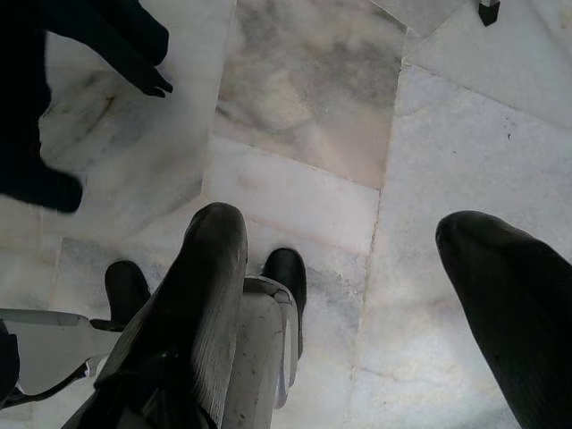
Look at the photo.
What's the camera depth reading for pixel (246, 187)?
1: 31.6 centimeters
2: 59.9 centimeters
2: 59.9 centimeters
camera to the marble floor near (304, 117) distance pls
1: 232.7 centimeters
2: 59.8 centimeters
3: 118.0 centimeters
2: 59.8 centimeters
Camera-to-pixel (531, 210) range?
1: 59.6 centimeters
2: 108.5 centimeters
1: 59.6 centimeters
